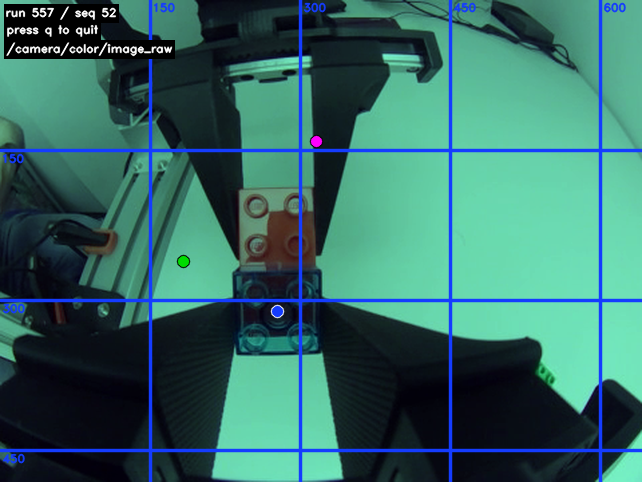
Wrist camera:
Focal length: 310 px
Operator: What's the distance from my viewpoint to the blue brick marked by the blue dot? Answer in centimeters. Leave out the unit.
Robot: 10.8
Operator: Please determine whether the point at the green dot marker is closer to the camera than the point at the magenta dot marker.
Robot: no
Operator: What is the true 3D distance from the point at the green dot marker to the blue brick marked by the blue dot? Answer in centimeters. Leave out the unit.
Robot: 23.1
